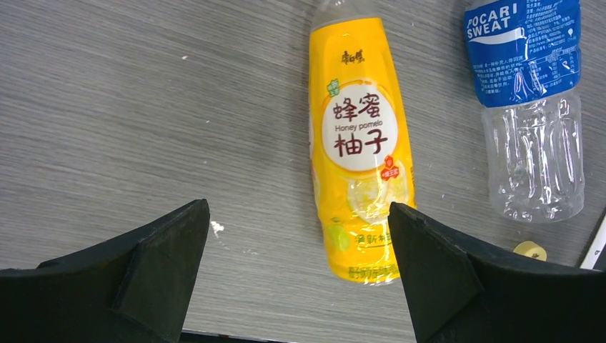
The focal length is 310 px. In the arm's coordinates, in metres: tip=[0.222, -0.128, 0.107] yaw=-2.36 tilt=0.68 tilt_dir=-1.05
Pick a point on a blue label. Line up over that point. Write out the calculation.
Blue label: pixel (522, 32)
Going straight down, the gripper lands at: (273, 169)
Gap right in the picture ~ 0.151 m
Gap up in the picture ~ 0.094 m
Picture right, in the arm's axes = (cos(yaw), sin(yaw)) = (cos(-2.36), sin(-2.36)) = (-0.710, -0.704)
Picture up, in the arm's axes = (-sin(yaw), cos(yaw)) = (0.704, -0.710)
Move = gap right * picture right + gap up * picture up = 0.151 * (-0.710, -0.704) + 0.094 * (0.704, -0.710) = (-0.041, -0.173) m
New position = tip + move = (0.222, -0.128) + (-0.041, -0.173) = (0.181, -0.301) m
Length of the move = sqrt((-0.041)**2 + (-0.173)**2) = 0.178 m
Lined up to begin with (within 0.02 m)? 0.178 >= 0.02, so no
